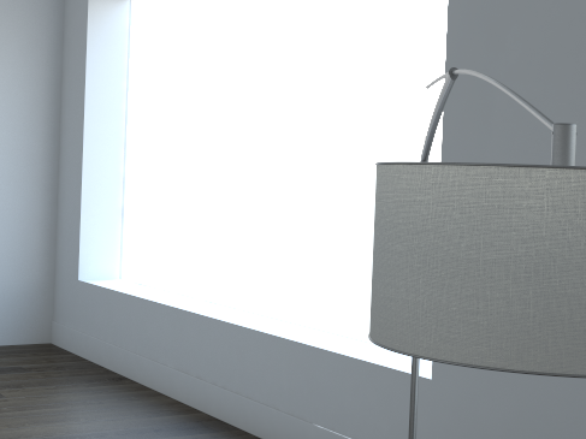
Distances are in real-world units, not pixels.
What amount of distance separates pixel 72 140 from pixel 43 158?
38cm

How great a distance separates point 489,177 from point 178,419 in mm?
5616

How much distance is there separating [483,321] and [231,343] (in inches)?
213

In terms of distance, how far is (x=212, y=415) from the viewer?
654 cm

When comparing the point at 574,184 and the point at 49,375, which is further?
the point at 49,375

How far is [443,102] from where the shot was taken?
2.61 metres

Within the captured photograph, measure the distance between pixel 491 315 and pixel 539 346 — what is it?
0.18 feet

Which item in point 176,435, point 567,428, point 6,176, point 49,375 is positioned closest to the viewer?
point 567,428

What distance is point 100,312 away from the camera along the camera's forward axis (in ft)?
27.0

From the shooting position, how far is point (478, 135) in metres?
4.47

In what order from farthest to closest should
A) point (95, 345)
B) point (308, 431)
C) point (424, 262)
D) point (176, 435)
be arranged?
point (95, 345) → point (176, 435) → point (308, 431) → point (424, 262)

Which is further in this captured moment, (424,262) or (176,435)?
(176,435)

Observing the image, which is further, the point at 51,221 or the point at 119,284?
the point at 51,221

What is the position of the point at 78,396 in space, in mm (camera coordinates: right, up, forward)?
(-1382, -1146, 7028)

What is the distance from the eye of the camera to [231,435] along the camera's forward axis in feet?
19.9

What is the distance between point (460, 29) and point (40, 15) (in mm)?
5295

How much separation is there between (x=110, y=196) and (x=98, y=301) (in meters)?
0.94

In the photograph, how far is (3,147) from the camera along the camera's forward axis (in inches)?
350

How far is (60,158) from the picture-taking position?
29.8 ft

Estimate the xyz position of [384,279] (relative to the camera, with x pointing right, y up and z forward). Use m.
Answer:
(0.10, -0.07, 1.16)

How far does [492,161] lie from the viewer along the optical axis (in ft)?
14.4

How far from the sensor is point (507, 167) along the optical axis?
3.37ft

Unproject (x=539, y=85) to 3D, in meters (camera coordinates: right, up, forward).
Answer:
(0.97, 0.53, 4.16)
